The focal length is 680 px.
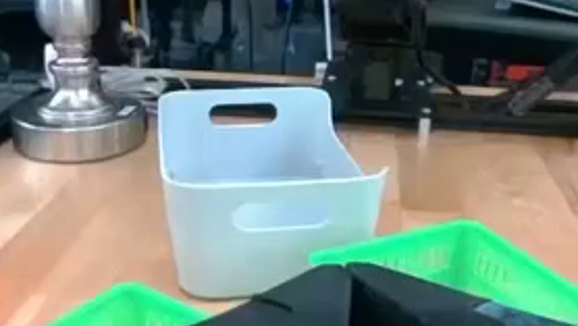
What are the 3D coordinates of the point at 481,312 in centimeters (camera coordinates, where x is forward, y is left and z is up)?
(7.2, -2.1, -1.6)

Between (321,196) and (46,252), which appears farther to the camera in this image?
(46,252)

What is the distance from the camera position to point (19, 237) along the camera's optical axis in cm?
48.1

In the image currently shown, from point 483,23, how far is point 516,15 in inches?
2.45

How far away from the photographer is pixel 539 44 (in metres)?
0.947

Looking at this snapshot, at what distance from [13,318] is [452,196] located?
36.3cm

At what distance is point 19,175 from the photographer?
1.928 ft

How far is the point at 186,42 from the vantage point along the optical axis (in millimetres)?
2687

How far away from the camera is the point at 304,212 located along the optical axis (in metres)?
0.389

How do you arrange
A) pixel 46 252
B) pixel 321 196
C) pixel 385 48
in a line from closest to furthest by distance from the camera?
pixel 321 196 < pixel 46 252 < pixel 385 48

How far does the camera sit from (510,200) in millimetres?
577

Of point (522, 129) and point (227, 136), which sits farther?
point (522, 129)

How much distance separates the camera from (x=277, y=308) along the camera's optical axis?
0.077 meters

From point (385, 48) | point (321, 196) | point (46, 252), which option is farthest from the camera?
point (385, 48)

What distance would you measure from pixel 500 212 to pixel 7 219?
0.390 m

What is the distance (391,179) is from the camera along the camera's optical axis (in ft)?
1.988

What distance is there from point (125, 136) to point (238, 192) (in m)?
0.294

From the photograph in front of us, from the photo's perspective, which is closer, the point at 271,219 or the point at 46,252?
the point at 271,219

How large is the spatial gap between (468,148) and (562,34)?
345 millimetres

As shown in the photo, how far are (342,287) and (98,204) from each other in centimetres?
48.0

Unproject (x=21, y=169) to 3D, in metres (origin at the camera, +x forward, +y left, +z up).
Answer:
(0.603, 0.240, -0.006)

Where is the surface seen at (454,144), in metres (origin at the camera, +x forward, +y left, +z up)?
(0.704, -0.172, 0.019)

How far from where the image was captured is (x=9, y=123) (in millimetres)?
665
